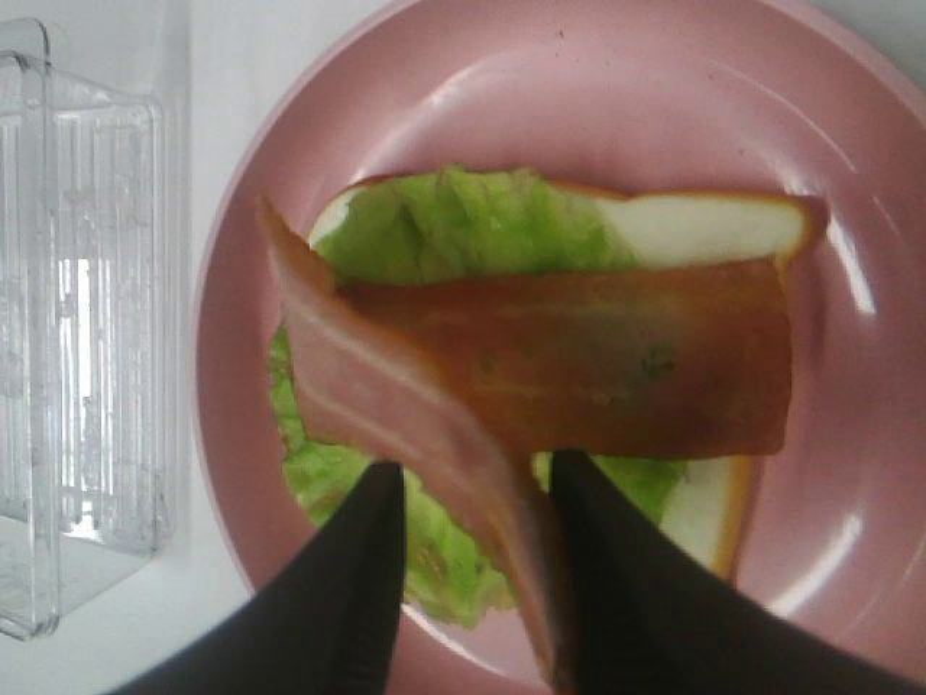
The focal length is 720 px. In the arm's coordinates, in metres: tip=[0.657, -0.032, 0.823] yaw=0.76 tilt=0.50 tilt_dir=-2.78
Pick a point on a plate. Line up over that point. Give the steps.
Plate: pixel (628, 94)
Spot straight below the gripper: (559, 423)
Gap right in the picture ~ 0.004 m
Gap up in the picture ~ 0.076 m
Picture right, in the arm's axes = (cos(yaw), sin(yaw)) = (cos(0.76), sin(0.76)) = (0.725, 0.689)
Picture up, in the arm's axes = (-sin(yaw), cos(yaw)) = (-0.689, 0.725)
Move = gap right * picture right + gap up * picture up = 0.004 * (0.725, 0.689) + 0.076 * (-0.689, 0.725) = (-0.049, 0.058) m
Target = tip + move = (0.657, -0.032) + (-0.049, 0.058) = (0.608, 0.026) m
Length of the move = sqrt((-0.049)**2 + 0.058**2) = 0.076 m
Lined up before moving (within 0.02 m)? 0.076 >= 0.02, so no
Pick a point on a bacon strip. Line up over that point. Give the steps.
Bacon strip: pixel (631, 362)
Spot straight below the gripper: (559, 423)
Gap right in the picture ~ 0.016 m
Gap up in the picture ~ 0.015 m
Picture right, in the arm's axes = (cos(yaw), sin(yaw)) = (cos(0.76), sin(0.76)) = (0.725, 0.689)
Picture up, in the arm's axes = (-sin(yaw), cos(yaw)) = (-0.689, 0.725)
Move = gap right * picture right + gap up * picture up = 0.016 * (0.725, 0.689) + 0.015 * (-0.689, 0.725) = (0.001, 0.022) m
Target = tip + move = (0.657, -0.032) + (0.001, 0.022) = (0.658, -0.010) m
Length of the move = sqrt(0.001**2 + 0.022**2) = 0.022 m
Lined up before moving (within 0.02 m)? 0.022 >= 0.02, so no
